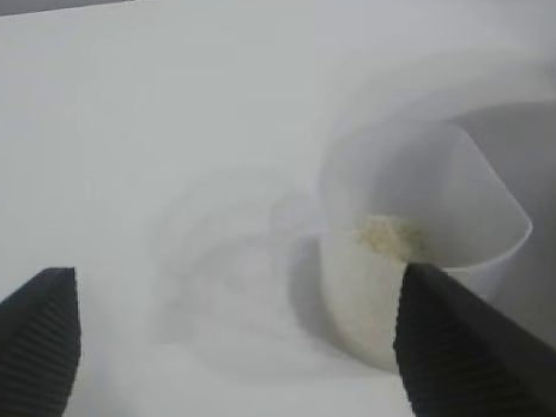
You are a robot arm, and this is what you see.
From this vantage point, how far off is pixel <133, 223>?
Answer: 30.7cm
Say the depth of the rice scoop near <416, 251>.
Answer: 26.9cm
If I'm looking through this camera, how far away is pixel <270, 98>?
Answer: 37.0cm
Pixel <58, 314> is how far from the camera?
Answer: 11.0cm
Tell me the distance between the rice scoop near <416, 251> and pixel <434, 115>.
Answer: 11.5cm
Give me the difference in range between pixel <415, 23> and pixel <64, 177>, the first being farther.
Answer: 9.2cm
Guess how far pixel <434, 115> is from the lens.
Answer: 35.5cm
